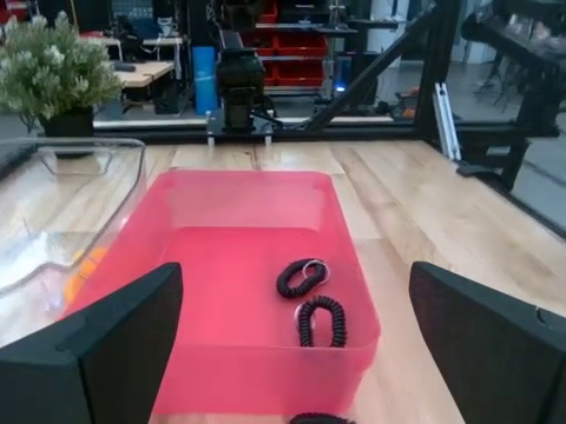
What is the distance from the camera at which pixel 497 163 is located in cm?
81.6

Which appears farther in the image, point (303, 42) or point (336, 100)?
point (303, 42)

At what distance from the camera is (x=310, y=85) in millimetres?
4529

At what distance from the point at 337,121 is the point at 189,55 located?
2.775 metres

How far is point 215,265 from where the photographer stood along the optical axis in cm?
38.5

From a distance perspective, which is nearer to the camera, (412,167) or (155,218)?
(155,218)

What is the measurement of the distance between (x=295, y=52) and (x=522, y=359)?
4699mm

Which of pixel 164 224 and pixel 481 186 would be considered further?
pixel 481 186

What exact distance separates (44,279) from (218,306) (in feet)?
0.584

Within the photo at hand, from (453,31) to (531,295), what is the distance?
52.5cm

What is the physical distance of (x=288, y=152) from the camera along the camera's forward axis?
70.5 cm

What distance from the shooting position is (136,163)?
643 millimetres

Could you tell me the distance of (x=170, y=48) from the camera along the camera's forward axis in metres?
3.192

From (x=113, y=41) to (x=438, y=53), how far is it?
2.879 m

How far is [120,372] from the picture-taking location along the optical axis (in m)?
0.069

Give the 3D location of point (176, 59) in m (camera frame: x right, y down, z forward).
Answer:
(-0.905, -1.291, 3.191)

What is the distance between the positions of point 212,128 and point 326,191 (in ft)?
1.291

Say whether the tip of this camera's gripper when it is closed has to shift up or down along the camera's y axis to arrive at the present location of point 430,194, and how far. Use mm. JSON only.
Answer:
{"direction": "up", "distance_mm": 44}

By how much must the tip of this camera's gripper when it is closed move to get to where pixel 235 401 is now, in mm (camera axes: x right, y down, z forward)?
(-35, 100, 129)

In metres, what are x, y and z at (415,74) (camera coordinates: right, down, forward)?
(0.276, -0.287, 0.811)

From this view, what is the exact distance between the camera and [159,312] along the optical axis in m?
0.087

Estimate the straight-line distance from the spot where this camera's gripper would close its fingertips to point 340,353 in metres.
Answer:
0.125

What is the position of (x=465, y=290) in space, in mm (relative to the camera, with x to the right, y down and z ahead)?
(41, 18, 87)

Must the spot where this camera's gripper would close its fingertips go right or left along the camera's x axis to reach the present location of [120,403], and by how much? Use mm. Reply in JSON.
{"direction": "left", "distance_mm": 35}

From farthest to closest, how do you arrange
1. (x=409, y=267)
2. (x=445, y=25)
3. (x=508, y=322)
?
(x=445, y=25), (x=409, y=267), (x=508, y=322)

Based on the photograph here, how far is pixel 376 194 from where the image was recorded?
0.546 metres

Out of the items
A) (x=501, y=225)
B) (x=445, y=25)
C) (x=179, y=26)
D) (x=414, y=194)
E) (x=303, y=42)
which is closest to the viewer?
(x=501, y=225)
